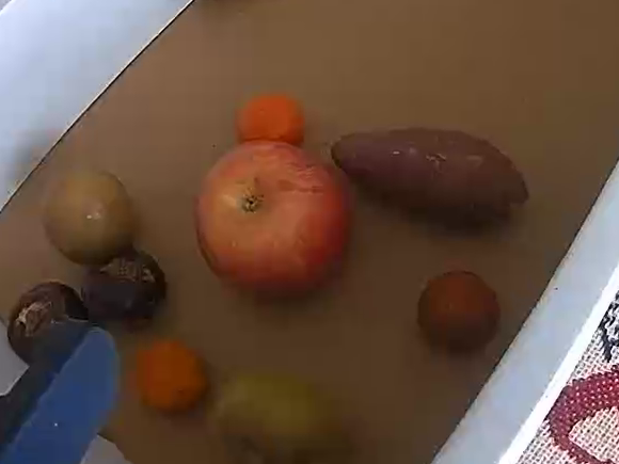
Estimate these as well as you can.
If you read the photo like a line of English text, does the sweet potato come before or after the middle? after
To set a sponge in the opposite half of the image from the sweet potato, should the robot put it in the left or right half? left
